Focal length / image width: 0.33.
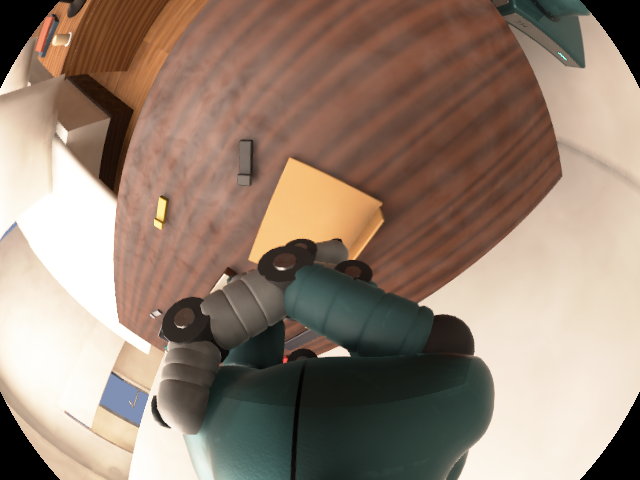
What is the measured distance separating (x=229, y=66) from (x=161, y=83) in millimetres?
93

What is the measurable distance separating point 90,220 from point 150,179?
3.236 feet

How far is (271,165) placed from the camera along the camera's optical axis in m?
0.223

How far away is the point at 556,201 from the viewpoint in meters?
0.491

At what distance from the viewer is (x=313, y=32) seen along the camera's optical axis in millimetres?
138

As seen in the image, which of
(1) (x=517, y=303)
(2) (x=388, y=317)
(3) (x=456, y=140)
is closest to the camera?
(2) (x=388, y=317)

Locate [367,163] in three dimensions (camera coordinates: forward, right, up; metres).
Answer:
(0.221, 0.052, 0.084)

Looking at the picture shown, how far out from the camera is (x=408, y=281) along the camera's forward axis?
32.6cm

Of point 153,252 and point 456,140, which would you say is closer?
point 456,140

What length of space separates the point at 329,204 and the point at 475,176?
7.85 inches

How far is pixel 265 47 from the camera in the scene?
5.77 inches

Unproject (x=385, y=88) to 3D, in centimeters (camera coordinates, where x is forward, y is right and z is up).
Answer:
(17.2, 6.7, 15.4)

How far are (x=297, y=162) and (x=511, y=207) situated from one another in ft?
1.090

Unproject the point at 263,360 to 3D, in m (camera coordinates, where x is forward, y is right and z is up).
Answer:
(0.068, -0.021, -0.045)

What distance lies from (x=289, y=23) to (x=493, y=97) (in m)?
0.247

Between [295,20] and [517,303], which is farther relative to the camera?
[517,303]

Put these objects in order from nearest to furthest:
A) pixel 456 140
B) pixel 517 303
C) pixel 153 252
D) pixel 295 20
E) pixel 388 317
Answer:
1. pixel 388 317
2. pixel 295 20
3. pixel 456 140
4. pixel 153 252
5. pixel 517 303

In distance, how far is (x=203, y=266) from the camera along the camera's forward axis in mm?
312

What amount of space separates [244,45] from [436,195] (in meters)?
0.282

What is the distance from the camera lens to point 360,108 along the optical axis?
18.6 cm

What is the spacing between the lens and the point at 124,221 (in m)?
0.261

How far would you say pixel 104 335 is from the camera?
180.1 cm
